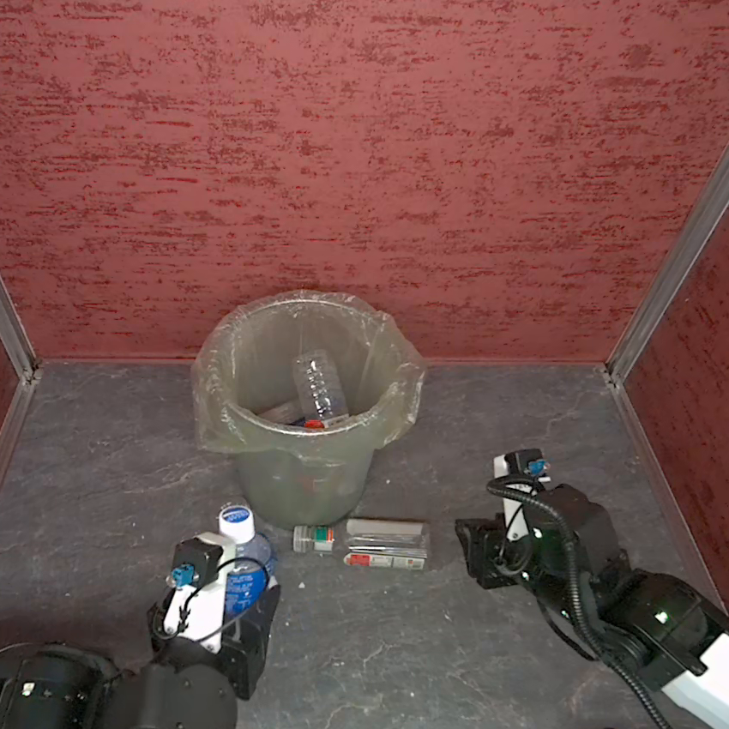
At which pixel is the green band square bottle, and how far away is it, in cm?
(368, 542), 99.0 cm
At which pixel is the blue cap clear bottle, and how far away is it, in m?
(318, 393), 0.950 m
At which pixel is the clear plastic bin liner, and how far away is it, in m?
(342, 382), 0.982 m
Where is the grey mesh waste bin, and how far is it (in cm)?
(343, 382), 98.2 cm
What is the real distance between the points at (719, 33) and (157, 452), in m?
1.02
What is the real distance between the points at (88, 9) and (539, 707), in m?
1.08
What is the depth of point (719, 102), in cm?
87.7
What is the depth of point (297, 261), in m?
1.08
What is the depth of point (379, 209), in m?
1.00
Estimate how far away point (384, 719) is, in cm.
82.8
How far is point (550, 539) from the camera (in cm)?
54.3
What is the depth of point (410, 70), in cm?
83.3
